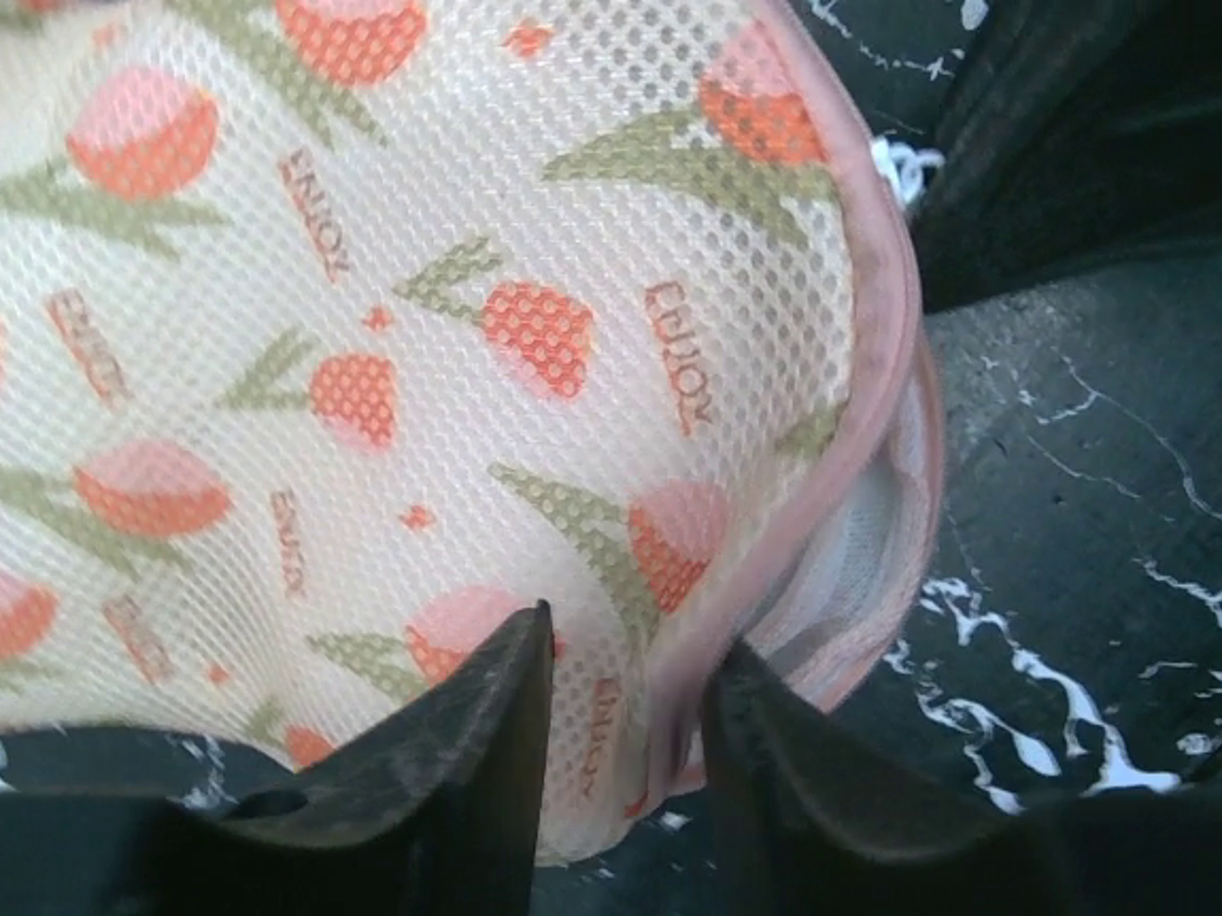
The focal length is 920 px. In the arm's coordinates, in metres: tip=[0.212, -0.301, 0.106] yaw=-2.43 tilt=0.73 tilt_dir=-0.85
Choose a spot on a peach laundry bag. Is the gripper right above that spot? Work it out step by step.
Peach laundry bag: at (328, 324)
Going straight down, the gripper lands at: (621, 634)
Error right in the image: about -0.053 m
Error up in the image: about 0.051 m
Image right, in the arm's axes = (cos(yaw), sin(yaw)) = (cos(-2.43), sin(-2.43)) = (-0.757, -0.653)
Image up, in the arm's axes = (-sin(yaw), cos(yaw)) = (0.653, -0.757)
Move = error right * image right + error up * image up = -0.053 * (-0.757, -0.653) + 0.051 * (0.653, -0.757) = (0.073, -0.004) m
New position = tip + move = (0.212, -0.301) + (0.073, -0.004) = (0.285, -0.305) m
Length of the move = sqrt(0.073^2 + (-0.004)^2) = 0.073 m
Lined up (within 0.02 m)? 0.073 >= 0.02, so no
